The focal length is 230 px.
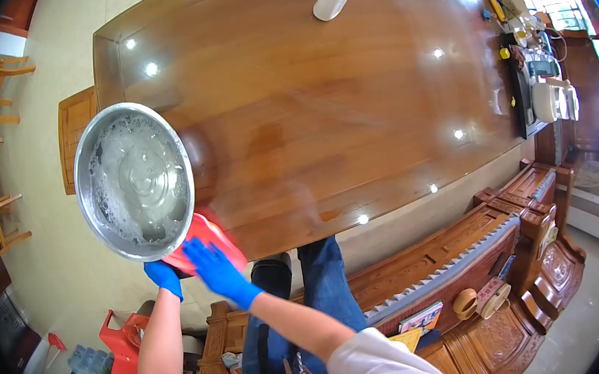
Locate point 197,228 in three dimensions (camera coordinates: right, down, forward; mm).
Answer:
(-210, 86, 424)

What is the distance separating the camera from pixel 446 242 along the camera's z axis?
38.26 inches

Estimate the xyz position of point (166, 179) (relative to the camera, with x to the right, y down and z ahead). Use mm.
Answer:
(-261, -12, 385)

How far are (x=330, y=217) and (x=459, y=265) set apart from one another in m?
0.751

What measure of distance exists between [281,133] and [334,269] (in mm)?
450

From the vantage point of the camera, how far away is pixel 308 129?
0.434 metres

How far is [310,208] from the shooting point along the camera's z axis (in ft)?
1.546

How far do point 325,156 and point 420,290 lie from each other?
0.714 metres

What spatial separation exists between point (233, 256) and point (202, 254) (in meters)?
0.068

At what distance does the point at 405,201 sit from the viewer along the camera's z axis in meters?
0.506

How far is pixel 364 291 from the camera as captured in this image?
91.0cm

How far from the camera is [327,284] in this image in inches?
23.17

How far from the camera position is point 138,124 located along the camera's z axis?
31.4cm

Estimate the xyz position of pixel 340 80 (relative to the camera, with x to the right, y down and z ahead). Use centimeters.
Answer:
(8.6, -22.1, 42.5)

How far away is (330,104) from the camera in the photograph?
1.412ft

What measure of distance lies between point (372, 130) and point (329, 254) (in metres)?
0.435

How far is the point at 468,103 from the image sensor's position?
81.17 inches
